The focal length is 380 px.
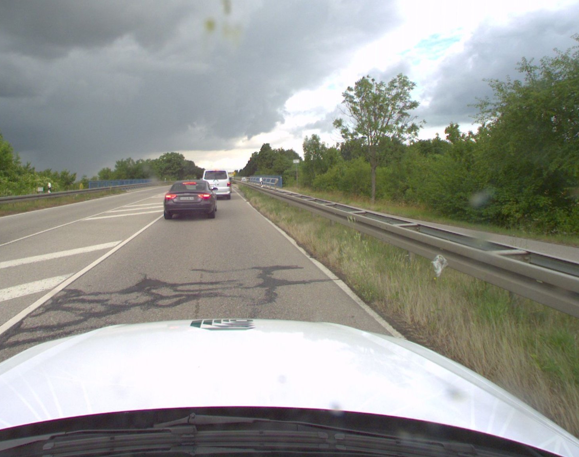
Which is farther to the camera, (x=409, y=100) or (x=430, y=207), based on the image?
(x=409, y=100)

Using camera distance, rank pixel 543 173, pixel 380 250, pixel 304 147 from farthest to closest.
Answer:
pixel 304 147
pixel 543 173
pixel 380 250

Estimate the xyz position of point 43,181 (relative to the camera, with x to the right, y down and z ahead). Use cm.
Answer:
(-1685, -302, 2342)

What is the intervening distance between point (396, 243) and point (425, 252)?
781 millimetres

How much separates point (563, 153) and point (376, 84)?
969 centimetres

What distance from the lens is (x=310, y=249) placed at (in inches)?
311

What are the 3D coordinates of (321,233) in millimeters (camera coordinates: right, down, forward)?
(607, 81, 8670)

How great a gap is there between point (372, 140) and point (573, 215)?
9.90 m

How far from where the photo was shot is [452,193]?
12816mm

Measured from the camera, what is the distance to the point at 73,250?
7.55 meters

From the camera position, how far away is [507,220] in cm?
1247

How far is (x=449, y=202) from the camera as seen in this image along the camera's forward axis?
41.9ft

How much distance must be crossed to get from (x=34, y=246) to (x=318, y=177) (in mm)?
23106

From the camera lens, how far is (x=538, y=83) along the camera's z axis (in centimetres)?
924

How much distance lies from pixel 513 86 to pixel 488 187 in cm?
334

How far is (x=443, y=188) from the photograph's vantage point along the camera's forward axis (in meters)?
14.0

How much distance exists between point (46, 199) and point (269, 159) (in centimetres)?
5426

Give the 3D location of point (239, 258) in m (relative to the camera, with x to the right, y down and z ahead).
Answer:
(-0.96, 0.52, 7.07)

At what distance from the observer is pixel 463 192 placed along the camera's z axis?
12591 mm

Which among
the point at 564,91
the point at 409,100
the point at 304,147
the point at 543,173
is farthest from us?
the point at 304,147

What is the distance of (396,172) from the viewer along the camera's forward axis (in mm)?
21286

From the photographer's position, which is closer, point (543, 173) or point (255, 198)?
point (543, 173)

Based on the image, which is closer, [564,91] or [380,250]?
[380,250]
